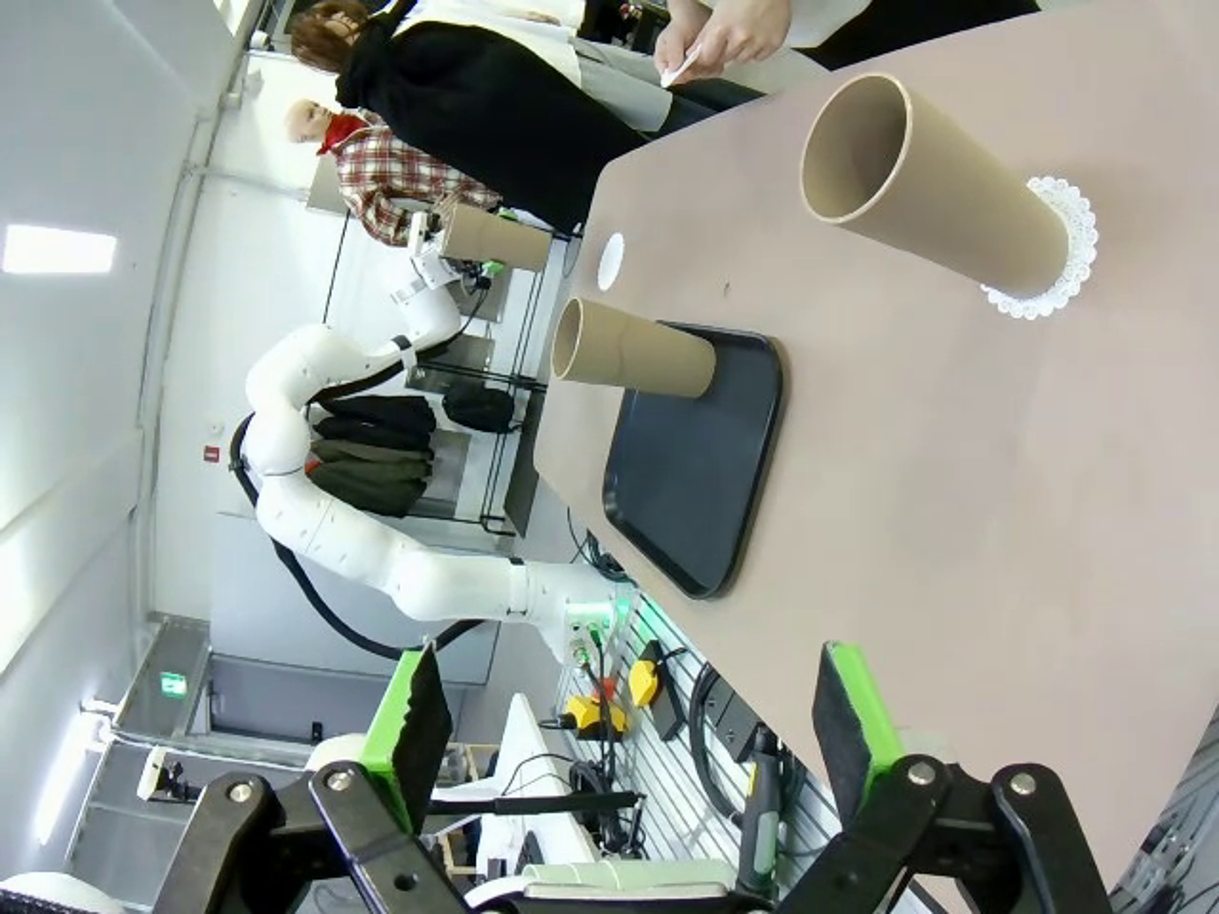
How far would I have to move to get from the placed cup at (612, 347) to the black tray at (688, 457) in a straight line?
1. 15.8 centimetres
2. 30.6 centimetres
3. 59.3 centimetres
1
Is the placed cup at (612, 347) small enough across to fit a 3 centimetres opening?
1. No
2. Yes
1
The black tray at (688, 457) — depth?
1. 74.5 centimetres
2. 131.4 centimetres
1
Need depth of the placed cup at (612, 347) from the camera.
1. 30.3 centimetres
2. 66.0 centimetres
2
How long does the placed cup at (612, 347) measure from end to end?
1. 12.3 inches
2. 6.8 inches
2
